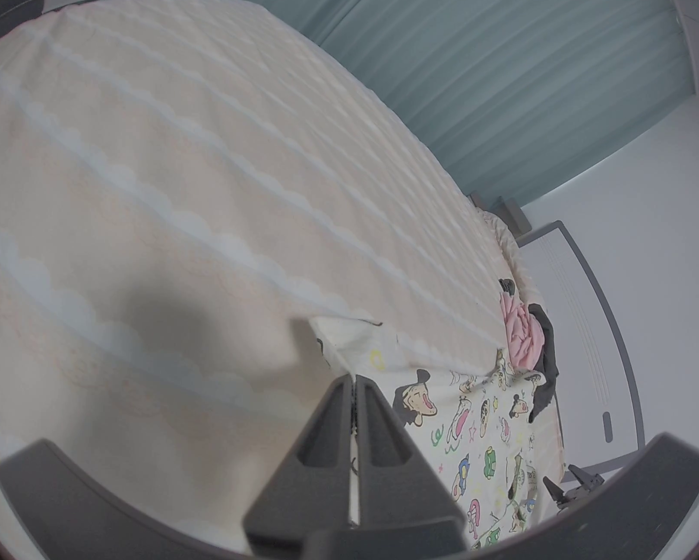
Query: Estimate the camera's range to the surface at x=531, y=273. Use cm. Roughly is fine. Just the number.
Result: 122
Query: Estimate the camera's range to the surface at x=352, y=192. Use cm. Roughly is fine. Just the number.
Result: 26
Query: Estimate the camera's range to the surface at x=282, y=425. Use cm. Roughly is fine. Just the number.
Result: 11
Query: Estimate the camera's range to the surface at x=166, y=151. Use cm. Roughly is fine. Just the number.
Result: 12
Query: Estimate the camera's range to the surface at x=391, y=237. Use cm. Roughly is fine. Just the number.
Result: 28
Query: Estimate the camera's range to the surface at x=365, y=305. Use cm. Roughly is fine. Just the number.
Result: 19
